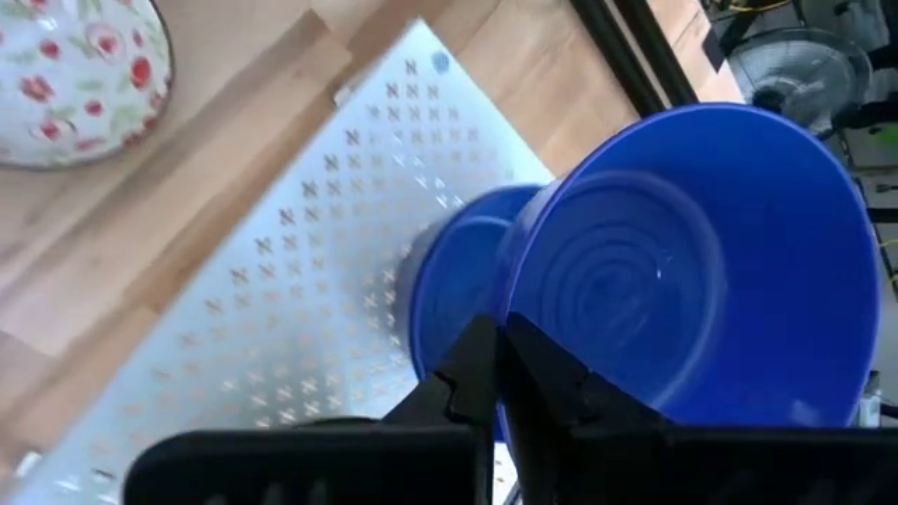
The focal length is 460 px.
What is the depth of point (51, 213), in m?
0.263
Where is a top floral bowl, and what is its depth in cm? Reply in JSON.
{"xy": [86, 48], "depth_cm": 25.8}
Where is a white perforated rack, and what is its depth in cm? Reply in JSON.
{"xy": [270, 351], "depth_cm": 20.2}
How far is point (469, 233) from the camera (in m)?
0.202
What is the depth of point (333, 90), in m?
0.345
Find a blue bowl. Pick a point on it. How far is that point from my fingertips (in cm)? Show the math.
Where the fingertips would meet: pixel (500, 331), depth ≈ 10.9 cm
Blue bowl: pixel (446, 268), depth ≈ 19.8 cm
Forward = object depth - fingertip depth = 19.8 - 10.9 = 8.9 cm
Right of the fingertips ≈ -1.5 cm
Down from the fingertips ≈ -1.2 cm
Straight-line distance = sqrt(forward^2 + right^2 + down^2) = sqrt(8.9^2 + (-1.5)^2 + (-1.2)^2) = 9.1 cm
